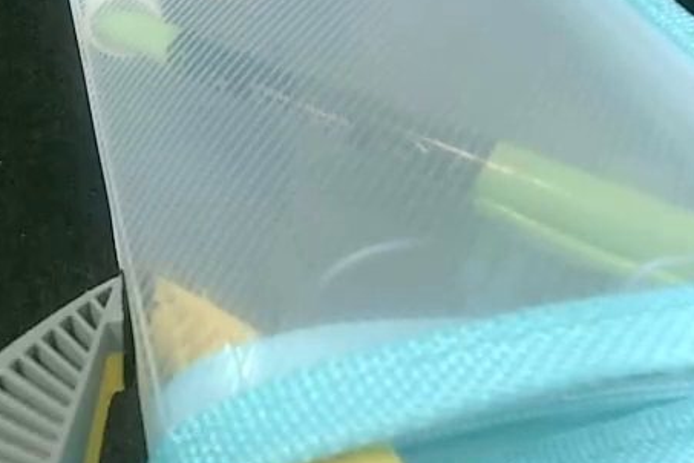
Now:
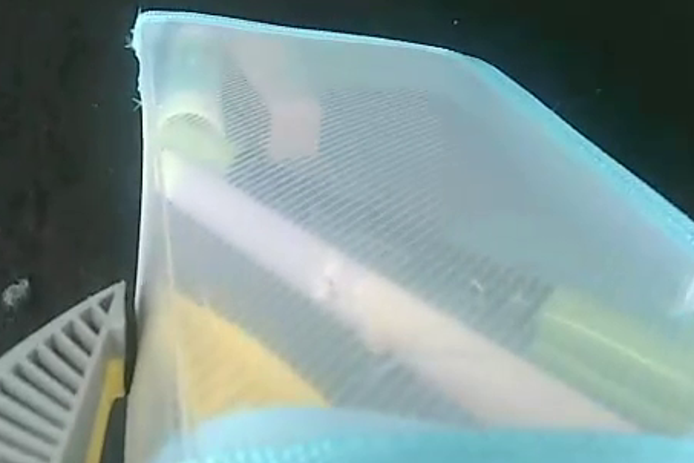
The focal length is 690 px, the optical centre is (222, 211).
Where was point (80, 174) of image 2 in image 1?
out of view
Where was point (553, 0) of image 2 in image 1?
hidden
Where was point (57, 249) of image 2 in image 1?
out of view
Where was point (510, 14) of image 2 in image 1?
hidden
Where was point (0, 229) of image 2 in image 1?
out of view
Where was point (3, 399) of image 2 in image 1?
on the gripper
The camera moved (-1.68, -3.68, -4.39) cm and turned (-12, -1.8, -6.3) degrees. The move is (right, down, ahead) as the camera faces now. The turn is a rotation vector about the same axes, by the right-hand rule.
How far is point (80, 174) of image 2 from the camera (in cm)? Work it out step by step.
Match in image 1: out of view, so can't triangulate
Depth ≈ 31.1 cm
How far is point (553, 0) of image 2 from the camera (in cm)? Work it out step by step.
Match in image 1: hidden, so can't triangulate
Depth ≈ 29.7 cm
